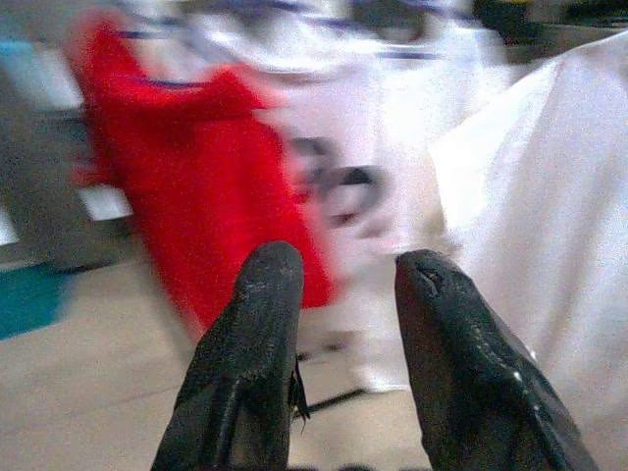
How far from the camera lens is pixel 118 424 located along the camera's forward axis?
0.87 m

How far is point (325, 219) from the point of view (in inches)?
21.10

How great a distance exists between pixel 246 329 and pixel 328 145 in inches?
17.60

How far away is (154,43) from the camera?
0.44 meters

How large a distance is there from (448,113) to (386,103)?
9.8 cm

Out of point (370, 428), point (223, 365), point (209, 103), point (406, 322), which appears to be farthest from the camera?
point (370, 428)

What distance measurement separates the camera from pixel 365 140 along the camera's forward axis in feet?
1.54

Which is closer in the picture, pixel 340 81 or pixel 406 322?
pixel 406 322

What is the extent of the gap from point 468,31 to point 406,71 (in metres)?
0.08

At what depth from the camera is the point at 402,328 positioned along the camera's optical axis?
8.7 centimetres

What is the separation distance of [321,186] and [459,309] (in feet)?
1.52

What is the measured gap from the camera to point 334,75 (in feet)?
1.47

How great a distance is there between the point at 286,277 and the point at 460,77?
0.48m

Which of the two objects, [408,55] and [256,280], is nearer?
[256,280]

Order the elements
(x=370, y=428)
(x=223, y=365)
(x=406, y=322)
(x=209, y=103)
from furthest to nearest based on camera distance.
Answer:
(x=370, y=428) → (x=209, y=103) → (x=406, y=322) → (x=223, y=365)

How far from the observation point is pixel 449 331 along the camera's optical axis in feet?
0.22

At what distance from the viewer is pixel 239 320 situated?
68mm

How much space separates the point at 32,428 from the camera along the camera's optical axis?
88.2 centimetres

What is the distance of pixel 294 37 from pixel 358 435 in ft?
2.42

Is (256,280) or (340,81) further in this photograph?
(340,81)

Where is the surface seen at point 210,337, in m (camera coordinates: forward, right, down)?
(0.067, -0.018, 0.018)

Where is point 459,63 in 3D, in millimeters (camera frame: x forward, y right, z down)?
(471, 167, -199)

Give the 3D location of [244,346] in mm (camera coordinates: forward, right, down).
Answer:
(62, -11, 18)
